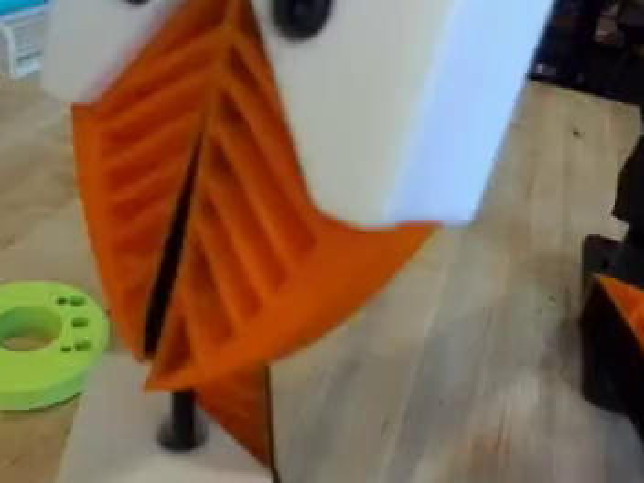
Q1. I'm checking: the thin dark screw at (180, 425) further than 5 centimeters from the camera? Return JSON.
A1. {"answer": true}

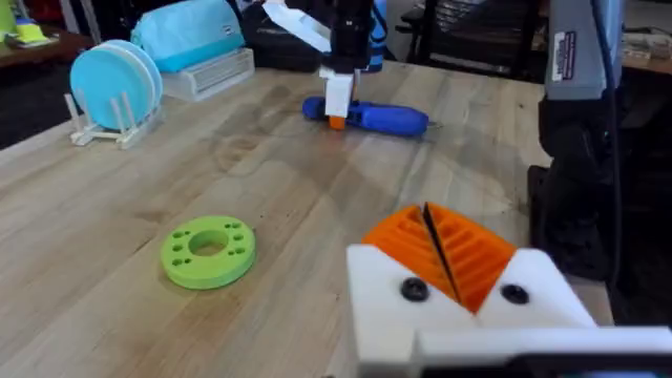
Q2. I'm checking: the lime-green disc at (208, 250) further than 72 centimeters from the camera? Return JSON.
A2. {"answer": false}

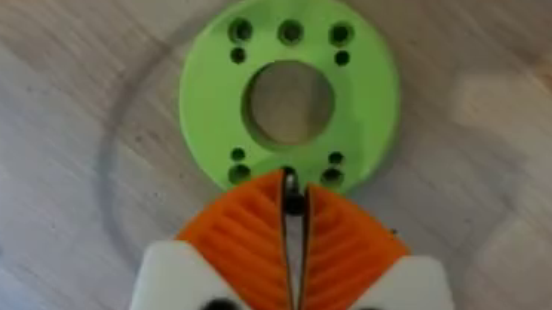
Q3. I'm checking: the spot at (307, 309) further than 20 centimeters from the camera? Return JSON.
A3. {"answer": false}

